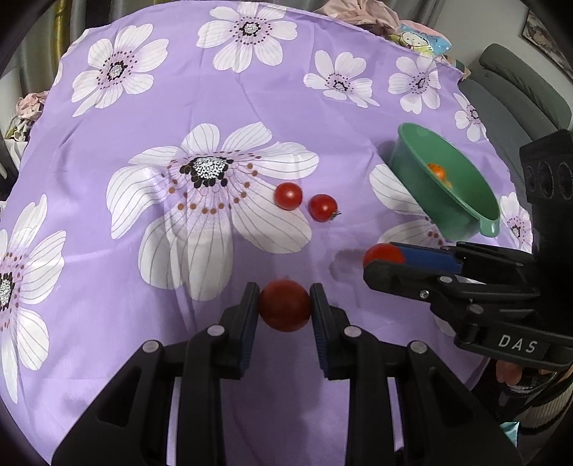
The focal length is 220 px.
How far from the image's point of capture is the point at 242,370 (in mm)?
68

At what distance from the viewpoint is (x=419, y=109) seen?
22.78 inches

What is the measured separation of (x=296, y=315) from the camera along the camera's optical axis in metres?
0.105

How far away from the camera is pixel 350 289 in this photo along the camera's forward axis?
18.8 cm

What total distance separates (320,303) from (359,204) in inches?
6.70

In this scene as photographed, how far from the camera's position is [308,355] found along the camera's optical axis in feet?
0.488

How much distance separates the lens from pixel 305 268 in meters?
0.192

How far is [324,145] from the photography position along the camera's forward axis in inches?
11.07

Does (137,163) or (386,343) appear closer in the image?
(386,343)

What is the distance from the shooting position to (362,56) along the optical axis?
46.3 cm

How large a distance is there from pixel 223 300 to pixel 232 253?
4.4 centimetres

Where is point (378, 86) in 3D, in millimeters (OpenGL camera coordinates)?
(295, 478, -547)

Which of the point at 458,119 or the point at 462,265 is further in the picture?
the point at 458,119

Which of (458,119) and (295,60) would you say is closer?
(295,60)

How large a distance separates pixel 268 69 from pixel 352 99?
225mm

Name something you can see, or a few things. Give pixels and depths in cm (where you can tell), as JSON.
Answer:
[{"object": "red cherry tomato", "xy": [285, 305], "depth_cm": 10.5}, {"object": "grey sofa", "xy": [516, 90]}, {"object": "green bowl", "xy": [448, 212], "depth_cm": 20.6}, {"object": "purple flowered cloth", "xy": [251, 108], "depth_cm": 32.2}]

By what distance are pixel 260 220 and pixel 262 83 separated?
0.377 metres

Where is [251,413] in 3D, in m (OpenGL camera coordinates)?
(-0.025, -0.124, -0.113)
